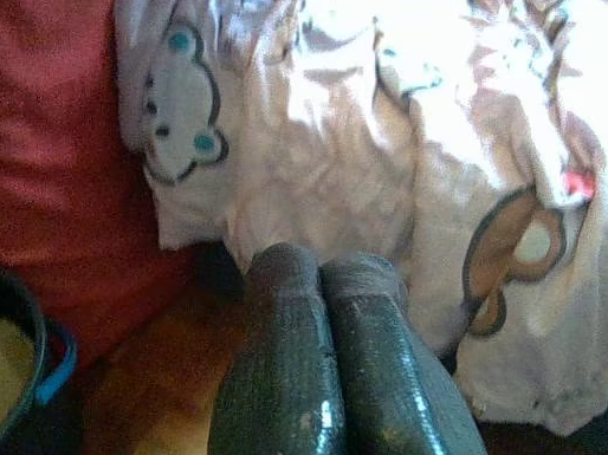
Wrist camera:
Length of the straight line joining the hanging blanket at <375, 142> and the surface at <33, 313>, in centimeters?

44.5 centimeters

From the camera's point of view, is the hanging blanket at <375, 142> more than 35 centimeters away? Write 1 for yes and 0 for no.

1

camera distance: the surface at <336, 344> less than the surface at <490, 378>? Write 1 for yes and 0 for no.

1

How far does the camera sit from the surface at <260, 233>, in centimeters?

61.6 centimeters

How far does the camera sit from the surface at <437, 106>, in centimeters?

55.0 centimeters

Tell me the distance from the camera to the surface at <33, 313>. Measure in centimeters.

54.4 centimeters

Tell me the distance from the viewpoint to the surface at <360, 148>. Measure in centimeters.

54.3 centimeters

Given 20 centimeters, is the surface at <536, 210> nearer the camera than that? Write 1 for yes and 0 for no.

0

